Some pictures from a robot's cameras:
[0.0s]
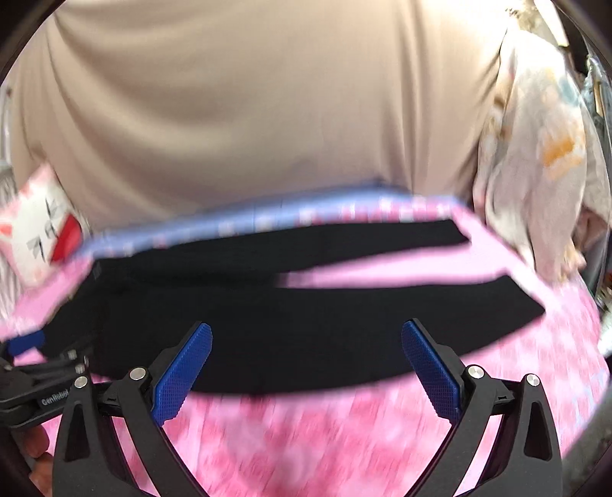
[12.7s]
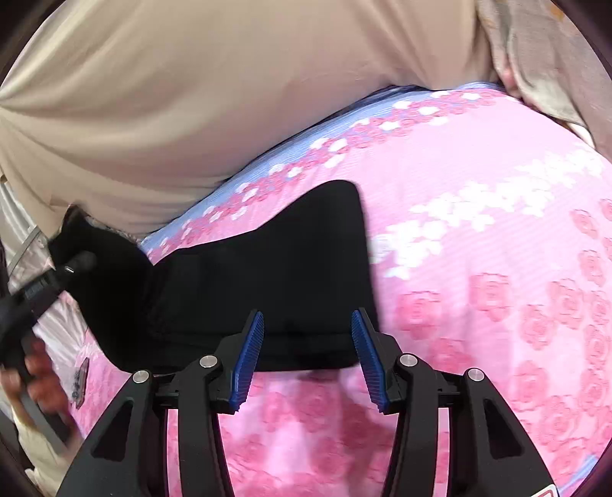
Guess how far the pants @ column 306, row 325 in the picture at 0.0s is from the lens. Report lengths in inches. 10.1
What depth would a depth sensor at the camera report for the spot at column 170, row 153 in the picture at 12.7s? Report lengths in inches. 16.6
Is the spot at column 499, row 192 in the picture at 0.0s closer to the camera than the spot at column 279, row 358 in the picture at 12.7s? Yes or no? no
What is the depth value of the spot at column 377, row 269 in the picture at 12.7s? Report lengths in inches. 7.5
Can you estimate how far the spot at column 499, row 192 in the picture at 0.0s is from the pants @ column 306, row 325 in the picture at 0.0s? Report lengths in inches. 20.5
